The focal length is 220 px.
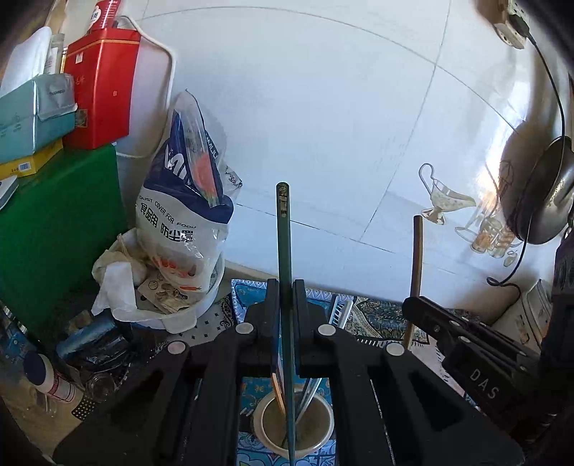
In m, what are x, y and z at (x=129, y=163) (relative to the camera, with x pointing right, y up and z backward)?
(-0.280, 0.118, -0.303)

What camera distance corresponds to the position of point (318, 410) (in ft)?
0.634

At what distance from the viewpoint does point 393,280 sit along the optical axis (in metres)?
0.370

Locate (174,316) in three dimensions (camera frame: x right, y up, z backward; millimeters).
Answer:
(-138, -105, -229)

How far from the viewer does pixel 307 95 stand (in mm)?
229

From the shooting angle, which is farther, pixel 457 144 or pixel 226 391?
pixel 457 144

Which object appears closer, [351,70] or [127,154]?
[351,70]

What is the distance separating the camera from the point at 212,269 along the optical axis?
26.9 centimetres

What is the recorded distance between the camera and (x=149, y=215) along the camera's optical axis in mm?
230

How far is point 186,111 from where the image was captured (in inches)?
6.74

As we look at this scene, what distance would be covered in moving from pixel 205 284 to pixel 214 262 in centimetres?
3.3

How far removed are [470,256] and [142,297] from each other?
1.886 feet

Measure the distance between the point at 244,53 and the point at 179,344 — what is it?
0.296 m

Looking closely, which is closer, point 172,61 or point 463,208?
point 172,61

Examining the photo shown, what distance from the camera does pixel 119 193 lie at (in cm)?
28.3

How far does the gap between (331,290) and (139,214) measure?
348mm

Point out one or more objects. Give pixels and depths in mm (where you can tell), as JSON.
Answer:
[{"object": "red tin", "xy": [102, 93]}, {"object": "green box", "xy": [57, 222]}, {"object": "dark green chopstick", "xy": [283, 233], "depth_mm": 124}, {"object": "plastic bag", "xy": [187, 201], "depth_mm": 203}, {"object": "tissue box", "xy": [32, 115]}, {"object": "dark pan", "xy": [549, 190]}]

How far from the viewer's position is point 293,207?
1.046 feet
